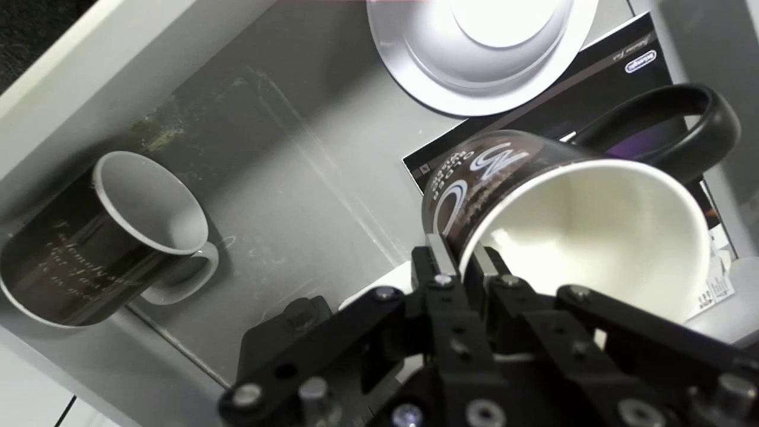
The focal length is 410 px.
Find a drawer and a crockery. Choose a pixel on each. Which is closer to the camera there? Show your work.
Drawer: at (308, 195), depth ≈ 33.9 cm
Crockery: at (474, 71), depth ≈ 28.5 cm
Comparison: 28.5 < 33.9
Closer to the camera: crockery
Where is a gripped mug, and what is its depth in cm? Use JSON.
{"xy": [583, 232], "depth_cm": 21.4}
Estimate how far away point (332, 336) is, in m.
0.102
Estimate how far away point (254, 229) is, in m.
0.346
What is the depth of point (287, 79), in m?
0.304
